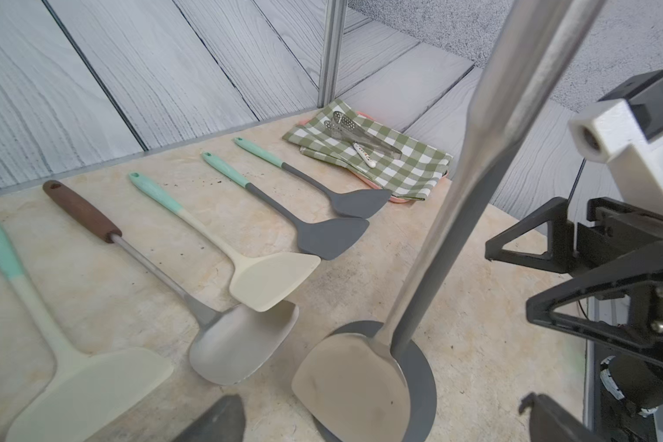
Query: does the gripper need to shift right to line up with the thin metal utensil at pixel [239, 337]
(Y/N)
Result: N
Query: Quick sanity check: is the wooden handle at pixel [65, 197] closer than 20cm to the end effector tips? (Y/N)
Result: N
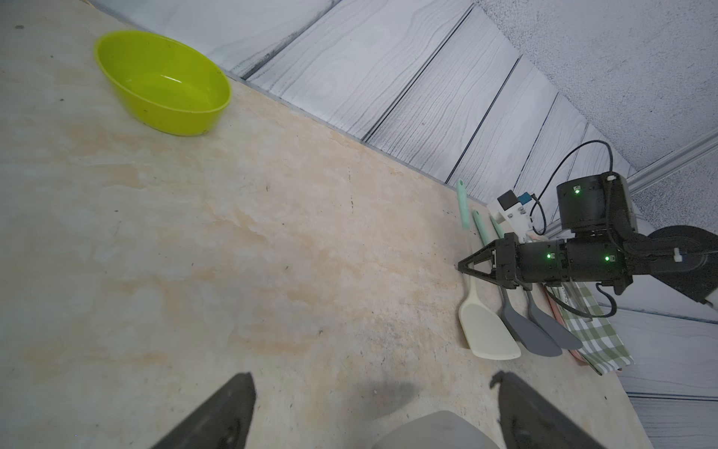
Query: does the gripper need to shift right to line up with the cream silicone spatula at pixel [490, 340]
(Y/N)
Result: Y
